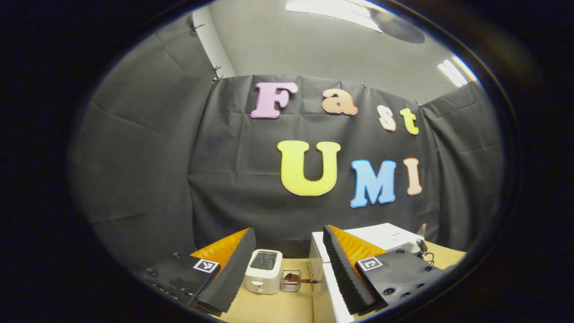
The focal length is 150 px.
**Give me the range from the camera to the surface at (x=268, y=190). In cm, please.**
72 cm or so.

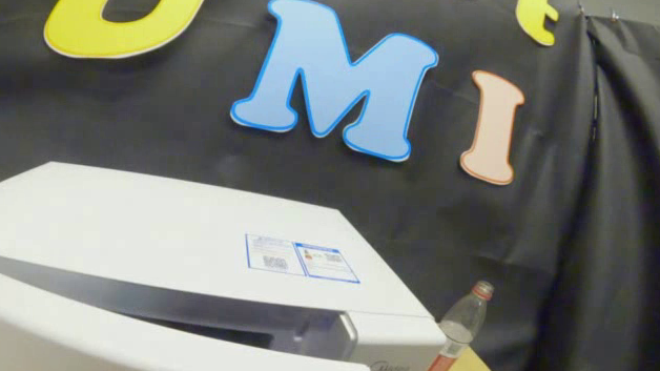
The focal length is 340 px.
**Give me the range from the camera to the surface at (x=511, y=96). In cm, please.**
74 cm or so.

